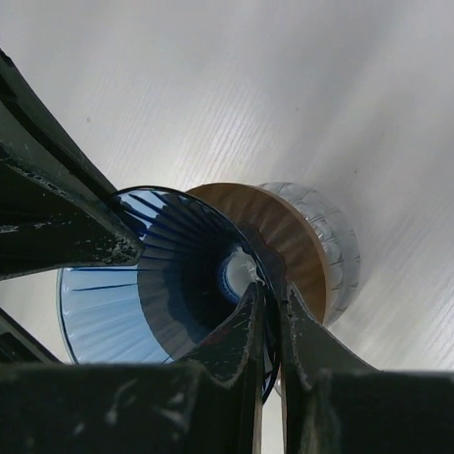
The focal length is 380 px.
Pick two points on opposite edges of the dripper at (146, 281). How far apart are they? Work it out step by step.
Real size ≈ 8.6 cm
Opposite edges: (71, 356), (217, 211)
Apparent size = sqrt((217 - 71)^2 + (356 - 211)^2) = 206 px
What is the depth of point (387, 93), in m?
0.249
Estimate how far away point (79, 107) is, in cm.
32.7
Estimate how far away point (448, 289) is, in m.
0.250
